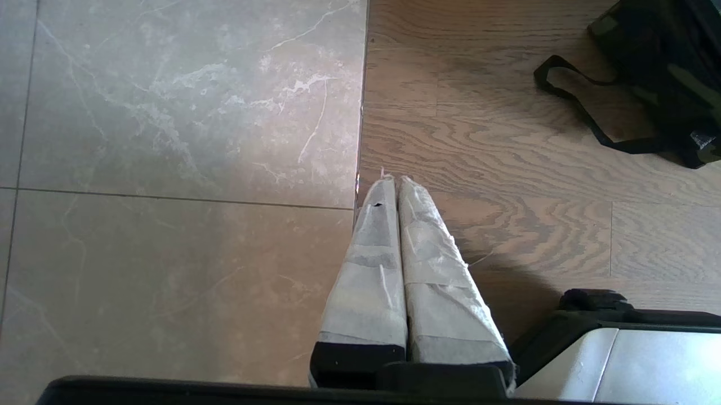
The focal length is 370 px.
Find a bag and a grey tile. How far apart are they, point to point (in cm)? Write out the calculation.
Bag: at (657, 35), depth ≈ 51.6 cm
Grey tile: at (196, 94), depth ≈ 64.7 cm
Difference in the image plane ≈ 71.8 cm
Depth difference = 64.7 − 51.6 = 13.1 cm
Distance = √(difference in the image plane² + depth difference²) = √(71.8² + 13.1²) = 73.0 cm
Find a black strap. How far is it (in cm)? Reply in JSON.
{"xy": [646, 145], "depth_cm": 57.3}
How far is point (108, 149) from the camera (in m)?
0.646
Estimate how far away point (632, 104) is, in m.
0.626
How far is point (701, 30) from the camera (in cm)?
46.8
